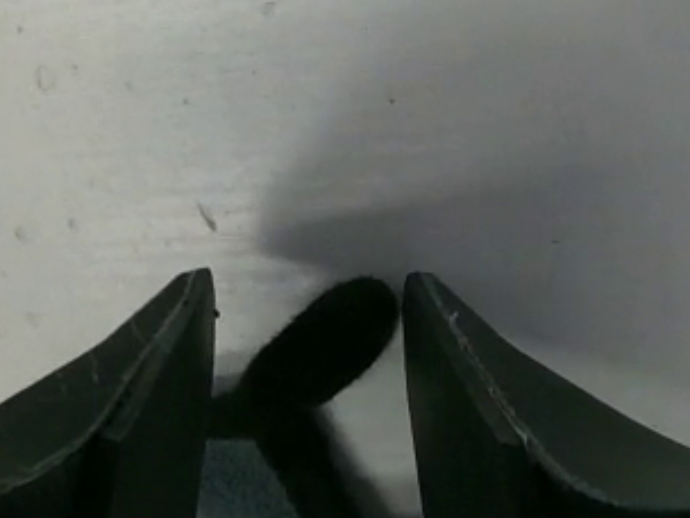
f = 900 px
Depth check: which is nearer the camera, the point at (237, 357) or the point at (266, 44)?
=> the point at (266, 44)
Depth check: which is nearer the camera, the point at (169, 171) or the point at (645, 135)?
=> the point at (645, 135)
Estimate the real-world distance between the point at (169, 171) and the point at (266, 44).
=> about 32 mm
